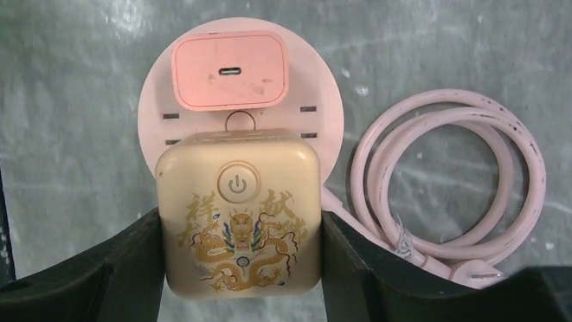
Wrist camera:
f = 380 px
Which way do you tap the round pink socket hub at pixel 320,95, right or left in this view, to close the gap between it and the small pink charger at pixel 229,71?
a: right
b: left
b
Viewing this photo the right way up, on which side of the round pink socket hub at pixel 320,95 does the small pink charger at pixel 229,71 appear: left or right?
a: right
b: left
b
